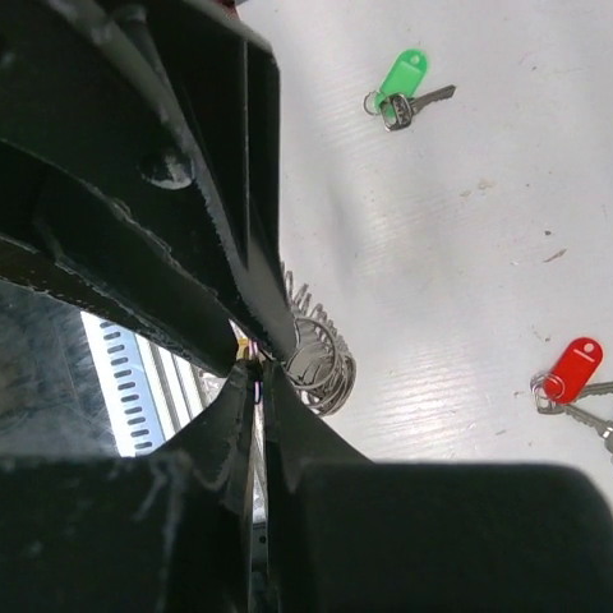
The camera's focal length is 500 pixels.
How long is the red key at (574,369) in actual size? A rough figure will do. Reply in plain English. About 5 centimetres.
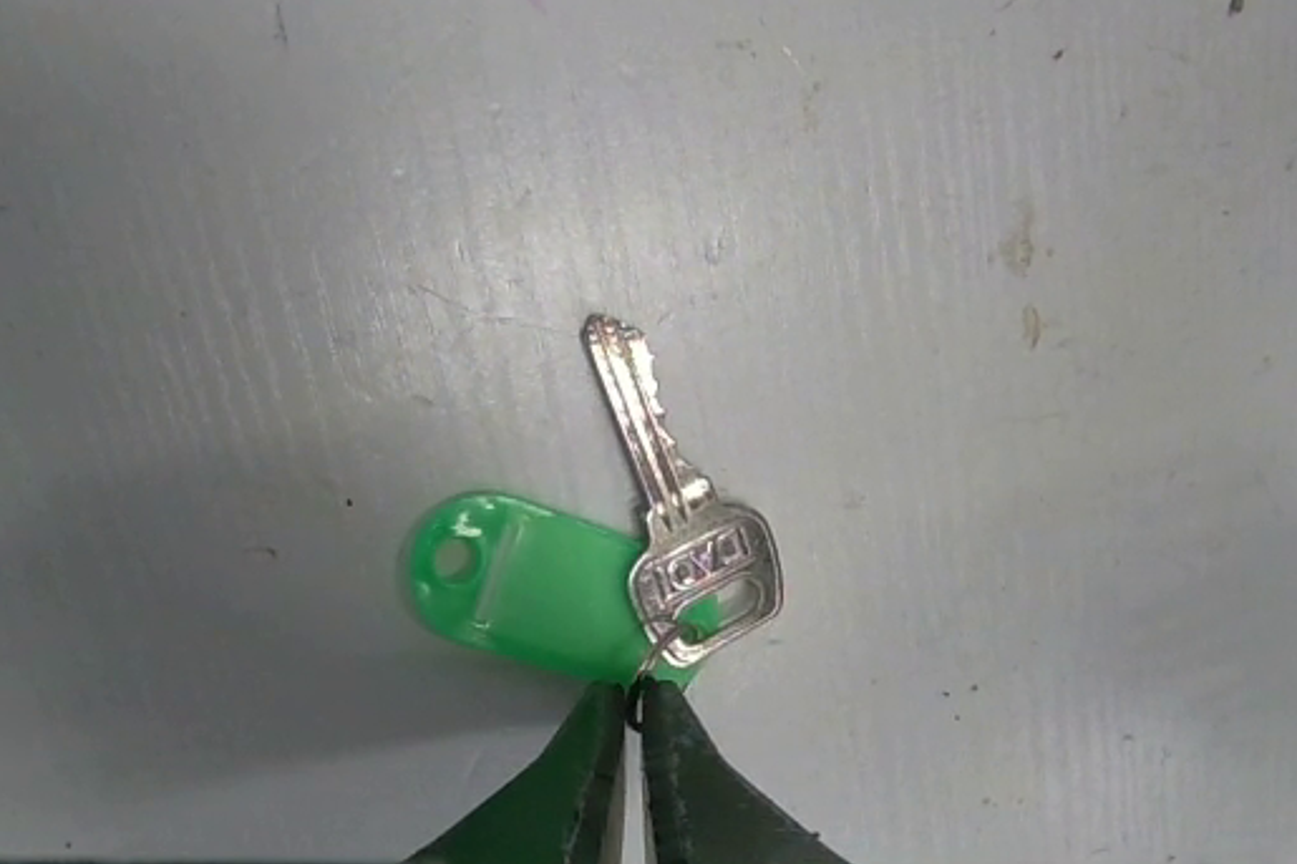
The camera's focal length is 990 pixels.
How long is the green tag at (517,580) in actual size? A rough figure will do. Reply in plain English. About 3 centimetres.
